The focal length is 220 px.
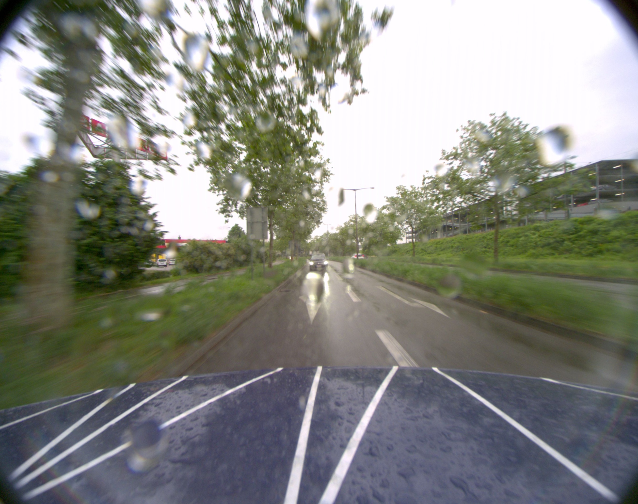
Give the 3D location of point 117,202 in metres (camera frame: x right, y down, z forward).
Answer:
(-10.17, -2.60, 11.26)

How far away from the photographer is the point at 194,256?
1961 cm

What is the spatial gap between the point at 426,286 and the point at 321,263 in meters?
13.1

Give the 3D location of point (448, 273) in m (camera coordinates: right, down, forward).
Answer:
(5.72, 0.86, 10.02)

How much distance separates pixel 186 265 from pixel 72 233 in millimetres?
9921

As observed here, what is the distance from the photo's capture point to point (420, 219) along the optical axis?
3511 cm

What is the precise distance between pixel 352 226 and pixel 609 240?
151 ft

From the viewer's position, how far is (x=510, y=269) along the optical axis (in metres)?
14.8

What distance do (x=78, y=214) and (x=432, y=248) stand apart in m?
66.2

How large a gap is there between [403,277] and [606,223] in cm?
3143

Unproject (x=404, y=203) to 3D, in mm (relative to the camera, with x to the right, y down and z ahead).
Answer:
(13123, -8009, 34911)

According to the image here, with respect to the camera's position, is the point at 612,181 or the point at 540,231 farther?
the point at 612,181

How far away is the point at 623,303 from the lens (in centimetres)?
422

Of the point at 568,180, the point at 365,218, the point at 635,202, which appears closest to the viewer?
the point at 568,180

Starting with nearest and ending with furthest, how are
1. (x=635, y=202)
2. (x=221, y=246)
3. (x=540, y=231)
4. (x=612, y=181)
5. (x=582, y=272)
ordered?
(x=582, y=272) → (x=221, y=246) → (x=540, y=231) → (x=635, y=202) → (x=612, y=181)

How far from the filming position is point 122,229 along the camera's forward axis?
11.0 meters

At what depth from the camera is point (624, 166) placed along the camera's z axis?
5568 cm

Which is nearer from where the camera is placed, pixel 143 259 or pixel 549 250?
pixel 143 259

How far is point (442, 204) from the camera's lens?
60.6 ft

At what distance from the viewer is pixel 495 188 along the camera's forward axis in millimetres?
18189

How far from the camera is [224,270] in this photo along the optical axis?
2527cm

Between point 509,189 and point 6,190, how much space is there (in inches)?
1142
